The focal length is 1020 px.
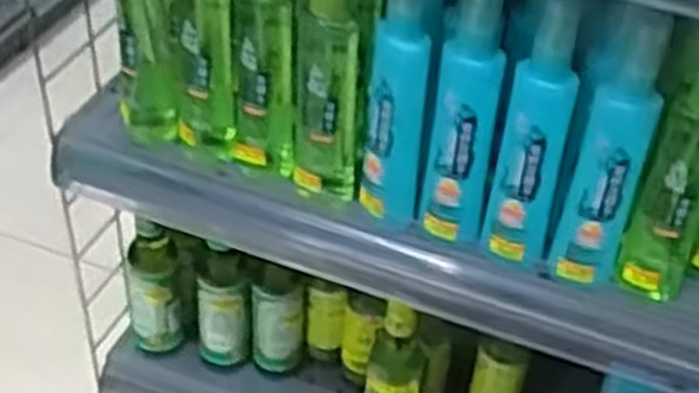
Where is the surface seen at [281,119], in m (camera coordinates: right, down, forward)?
(-0.040, -0.046, 0.610)

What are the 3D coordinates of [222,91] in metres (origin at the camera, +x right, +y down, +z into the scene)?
(-0.076, -0.063, 0.616)

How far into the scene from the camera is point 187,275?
796 millimetres

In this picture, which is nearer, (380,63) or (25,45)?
(380,63)

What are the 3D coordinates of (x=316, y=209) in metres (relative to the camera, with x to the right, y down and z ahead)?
(-0.021, 0.008, 0.641)

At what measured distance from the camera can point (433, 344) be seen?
740 mm

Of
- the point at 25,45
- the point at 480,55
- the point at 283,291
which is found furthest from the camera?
the point at 25,45

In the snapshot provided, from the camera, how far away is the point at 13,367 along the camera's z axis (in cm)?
209.4

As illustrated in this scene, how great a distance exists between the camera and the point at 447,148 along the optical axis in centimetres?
56.5

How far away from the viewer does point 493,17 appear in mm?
513

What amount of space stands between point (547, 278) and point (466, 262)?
0.049 m

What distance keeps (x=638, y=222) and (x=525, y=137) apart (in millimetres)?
83

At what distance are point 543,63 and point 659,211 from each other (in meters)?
0.107

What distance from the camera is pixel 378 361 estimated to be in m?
0.715

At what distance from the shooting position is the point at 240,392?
2.755 feet

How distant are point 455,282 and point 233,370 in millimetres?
271

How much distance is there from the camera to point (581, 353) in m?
0.642

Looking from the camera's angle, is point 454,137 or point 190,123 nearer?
point 454,137

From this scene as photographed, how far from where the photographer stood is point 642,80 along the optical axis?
1.624ft

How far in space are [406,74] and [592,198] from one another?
0.395ft

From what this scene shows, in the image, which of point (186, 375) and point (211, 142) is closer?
point (211, 142)

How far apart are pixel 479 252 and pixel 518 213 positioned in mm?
45

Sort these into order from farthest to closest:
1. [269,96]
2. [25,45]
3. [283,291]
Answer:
[25,45], [283,291], [269,96]
